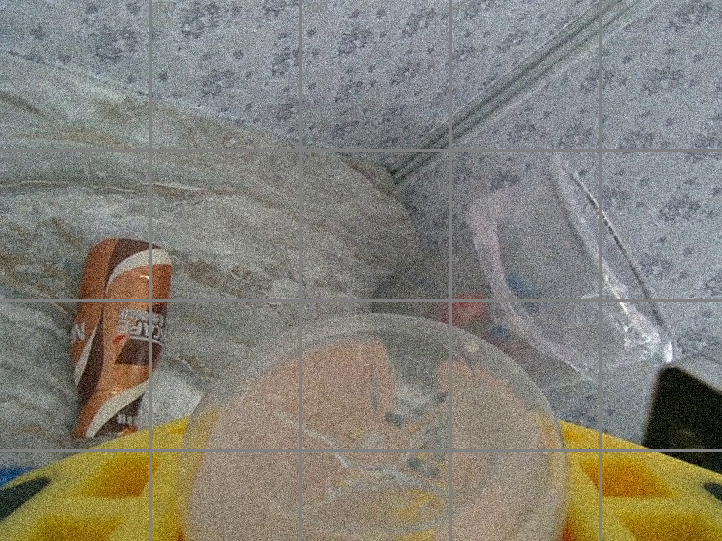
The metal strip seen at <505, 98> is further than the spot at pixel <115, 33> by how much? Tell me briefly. Around 12.8 inches deeper.
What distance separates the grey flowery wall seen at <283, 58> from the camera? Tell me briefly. Roughly 20.7 inches from the viewpoint.
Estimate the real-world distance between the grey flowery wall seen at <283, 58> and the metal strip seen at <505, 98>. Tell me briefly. My estimate is 15.9 inches.
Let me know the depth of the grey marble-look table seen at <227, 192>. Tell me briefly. Roughly 19.7 inches from the viewpoint.
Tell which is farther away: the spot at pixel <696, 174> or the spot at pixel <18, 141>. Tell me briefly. It would be the spot at pixel <696, 174>.
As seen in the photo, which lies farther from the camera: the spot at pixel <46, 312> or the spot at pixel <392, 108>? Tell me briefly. That would be the spot at pixel <392, 108>.
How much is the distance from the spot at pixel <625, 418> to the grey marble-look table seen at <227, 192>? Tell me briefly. Looks like 25.2 inches.
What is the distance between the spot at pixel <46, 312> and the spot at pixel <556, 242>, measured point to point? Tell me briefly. My estimate is 16.7 inches.
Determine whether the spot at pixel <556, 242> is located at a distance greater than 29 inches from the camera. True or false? false
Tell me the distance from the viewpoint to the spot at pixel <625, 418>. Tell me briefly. Approximately 25.5 inches.
